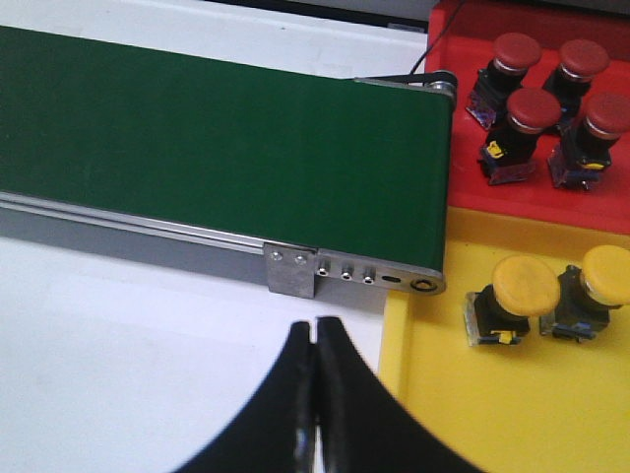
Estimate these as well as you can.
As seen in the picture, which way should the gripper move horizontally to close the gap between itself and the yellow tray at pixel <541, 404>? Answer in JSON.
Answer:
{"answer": "right"}
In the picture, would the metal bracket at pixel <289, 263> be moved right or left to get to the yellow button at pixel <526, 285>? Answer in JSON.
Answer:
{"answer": "right"}
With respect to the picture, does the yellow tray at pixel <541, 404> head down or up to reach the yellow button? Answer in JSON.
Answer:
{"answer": "up"}
